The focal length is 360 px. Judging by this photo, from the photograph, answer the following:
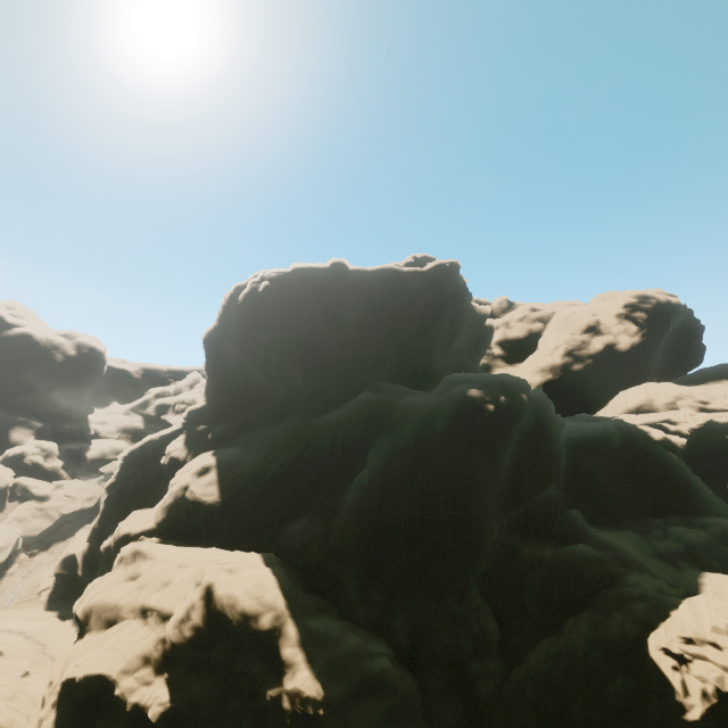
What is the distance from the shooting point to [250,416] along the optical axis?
48.5 metres

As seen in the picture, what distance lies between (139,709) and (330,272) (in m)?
43.5

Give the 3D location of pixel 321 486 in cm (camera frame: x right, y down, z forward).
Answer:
(-443, 1271, 3784)

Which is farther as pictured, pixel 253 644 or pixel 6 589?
pixel 6 589

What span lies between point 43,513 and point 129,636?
5001 cm

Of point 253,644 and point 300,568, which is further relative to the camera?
point 300,568

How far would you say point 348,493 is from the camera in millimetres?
34000

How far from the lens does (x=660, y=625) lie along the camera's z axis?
65.8ft

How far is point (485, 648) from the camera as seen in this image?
25.2 meters

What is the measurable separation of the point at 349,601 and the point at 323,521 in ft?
24.0

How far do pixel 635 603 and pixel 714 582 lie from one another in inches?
190

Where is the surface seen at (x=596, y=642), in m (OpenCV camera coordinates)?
(13.35, 15.96, 20.89)

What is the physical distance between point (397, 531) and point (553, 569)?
12.0m

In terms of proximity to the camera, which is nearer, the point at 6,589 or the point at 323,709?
the point at 323,709

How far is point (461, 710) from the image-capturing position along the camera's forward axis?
23.5 m

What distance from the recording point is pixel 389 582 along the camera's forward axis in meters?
29.1

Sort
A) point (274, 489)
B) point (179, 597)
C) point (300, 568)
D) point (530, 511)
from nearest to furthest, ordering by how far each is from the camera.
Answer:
point (179, 597) → point (300, 568) → point (530, 511) → point (274, 489)

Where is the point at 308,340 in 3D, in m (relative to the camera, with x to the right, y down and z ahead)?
(-7.12, -3.01, 47.00)

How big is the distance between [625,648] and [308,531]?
22983 mm

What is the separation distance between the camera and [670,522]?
109 feet

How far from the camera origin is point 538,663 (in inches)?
864

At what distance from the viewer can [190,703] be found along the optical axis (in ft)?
64.6

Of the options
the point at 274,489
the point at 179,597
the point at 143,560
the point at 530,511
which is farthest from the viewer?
the point at 274,489
